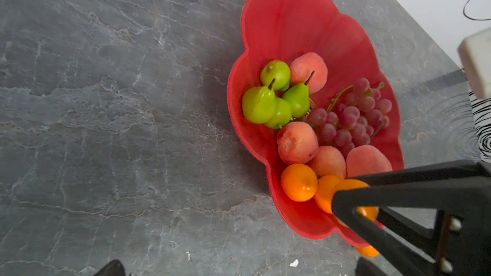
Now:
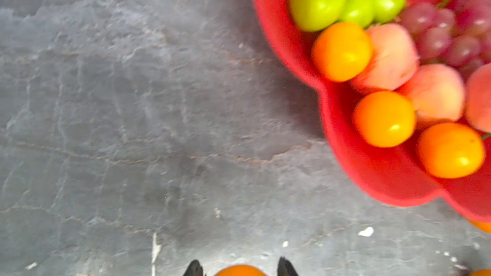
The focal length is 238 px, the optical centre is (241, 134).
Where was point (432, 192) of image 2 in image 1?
[331, 229]
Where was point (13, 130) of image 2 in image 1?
[18, 190]
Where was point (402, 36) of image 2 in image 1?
[309, 130]
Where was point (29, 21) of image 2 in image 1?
[44, 99]
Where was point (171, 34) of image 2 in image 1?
[159, 114]
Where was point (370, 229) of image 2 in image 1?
[297, 261]
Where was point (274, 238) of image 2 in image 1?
[230, 274]
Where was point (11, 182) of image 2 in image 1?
[9, 238]
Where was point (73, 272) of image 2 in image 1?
out of view
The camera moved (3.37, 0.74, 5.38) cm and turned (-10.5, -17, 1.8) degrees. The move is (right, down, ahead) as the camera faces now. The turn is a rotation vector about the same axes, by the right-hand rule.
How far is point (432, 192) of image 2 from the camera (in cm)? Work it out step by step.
In image 1: (331, 229)
Lens distortion: small, but non-square pixels can throw off triangulation
Depth by eye ≈ 12.6 cm
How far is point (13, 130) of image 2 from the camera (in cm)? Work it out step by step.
In image 1: (18, 190)
Lens distortion: small
With the camera's turn undone = (18, 190) rotated by (10.5, 17, -1.8) degrees = (128, 144)
Shift in x = 128 - 13 = 115 px
Pixels from centre = 128 - 241 = -113 px
Depth = (focal length × move right - pixels from centre × move ahead) / shift = (238 × 3.37 - (-113) × 5.38) / 115 = (802.06 - (-607.94)) / 115 = 1410 / 115 = 12.3 cm
